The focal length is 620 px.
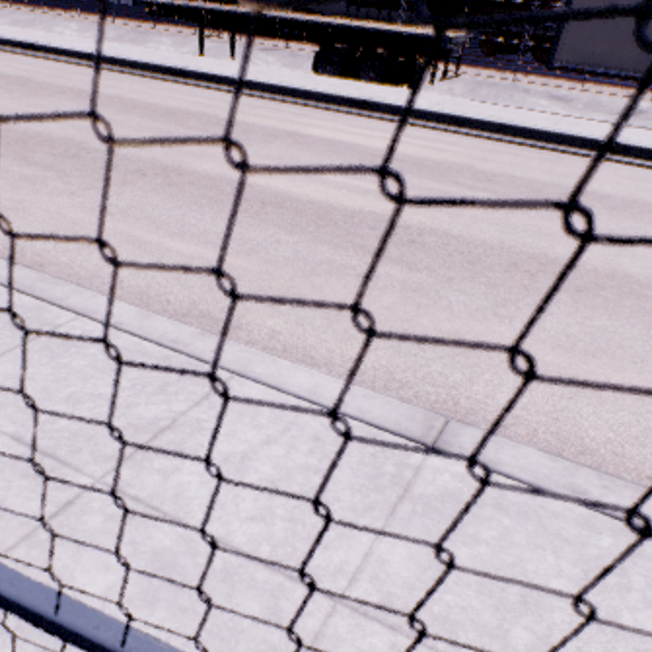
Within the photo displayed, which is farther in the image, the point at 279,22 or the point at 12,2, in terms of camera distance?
the point at 12,2

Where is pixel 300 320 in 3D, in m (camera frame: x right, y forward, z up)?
(-0.24, 5.26, 0.01)

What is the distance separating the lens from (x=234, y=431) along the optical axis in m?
3.28

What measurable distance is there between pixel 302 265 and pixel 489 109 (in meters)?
10.7

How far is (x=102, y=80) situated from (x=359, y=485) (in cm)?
1488

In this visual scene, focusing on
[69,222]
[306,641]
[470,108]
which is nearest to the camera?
[306,641]

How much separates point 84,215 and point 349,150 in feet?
18.7

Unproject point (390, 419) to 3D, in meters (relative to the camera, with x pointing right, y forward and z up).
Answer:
(0.34, 3.58, -0.55)

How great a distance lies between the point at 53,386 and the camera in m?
3.39

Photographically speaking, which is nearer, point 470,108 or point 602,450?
point 602,450

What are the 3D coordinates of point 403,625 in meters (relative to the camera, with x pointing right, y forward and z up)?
(0.30, 2.32, -1.17)

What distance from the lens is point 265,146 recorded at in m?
10.9

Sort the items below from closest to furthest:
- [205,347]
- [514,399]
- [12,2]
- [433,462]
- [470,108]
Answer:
1. [514,399]
2. [433,462]
3. [205,347]
4. [470,108]
5. [12,2]

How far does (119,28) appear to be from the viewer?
88.7ft

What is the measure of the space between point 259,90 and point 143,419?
13873mm

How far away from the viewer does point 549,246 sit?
7.96 meters

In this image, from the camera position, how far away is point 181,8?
20.9 meters

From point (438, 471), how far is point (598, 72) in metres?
16.1

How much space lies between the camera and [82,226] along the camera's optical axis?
6.52 m

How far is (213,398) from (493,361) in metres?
2.47

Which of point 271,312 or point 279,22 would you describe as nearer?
point 271,312

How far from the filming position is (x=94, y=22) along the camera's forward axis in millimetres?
28247

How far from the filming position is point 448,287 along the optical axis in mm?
6370
